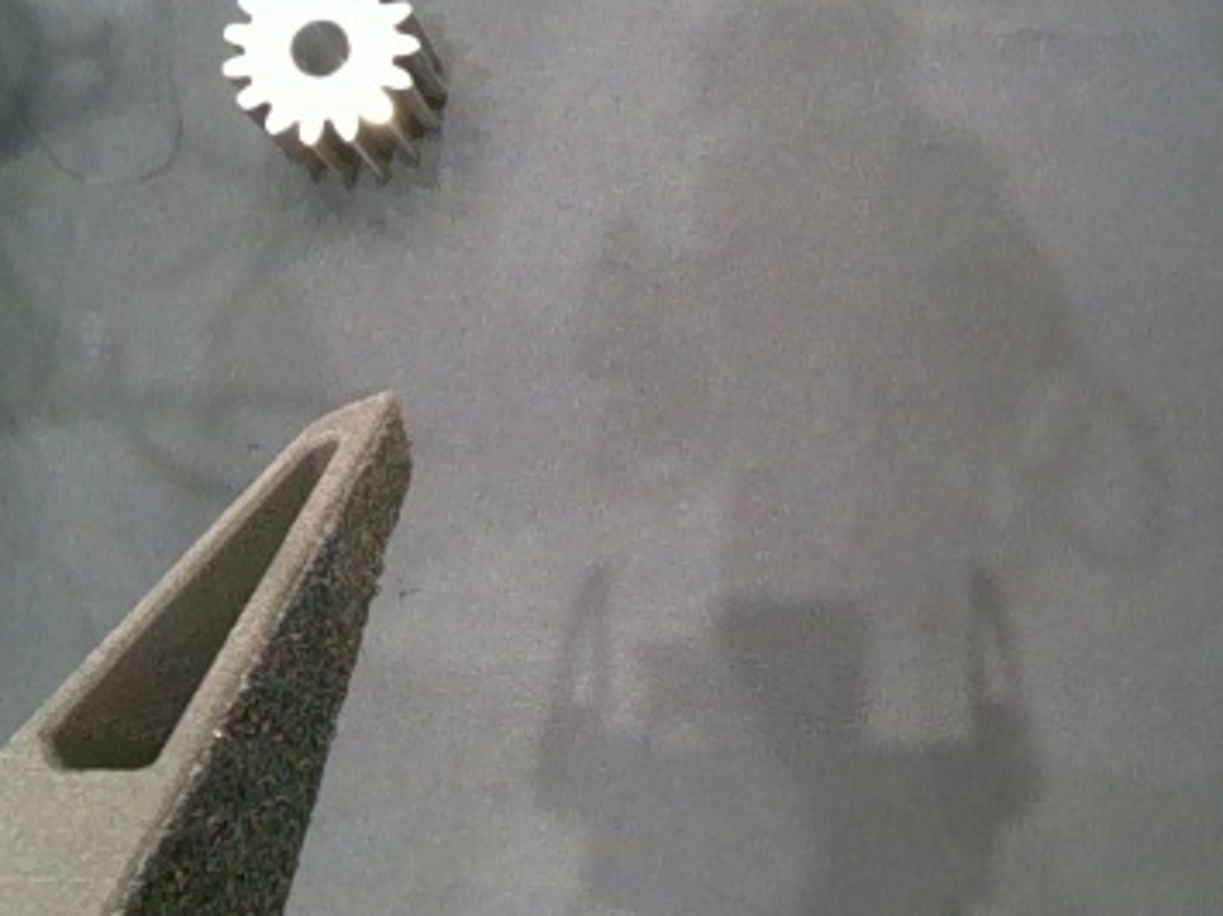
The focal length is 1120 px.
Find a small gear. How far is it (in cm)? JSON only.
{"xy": [332, 67], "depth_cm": 29.3}
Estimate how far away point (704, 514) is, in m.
0.305
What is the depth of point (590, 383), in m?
0.308
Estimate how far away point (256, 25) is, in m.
0.284
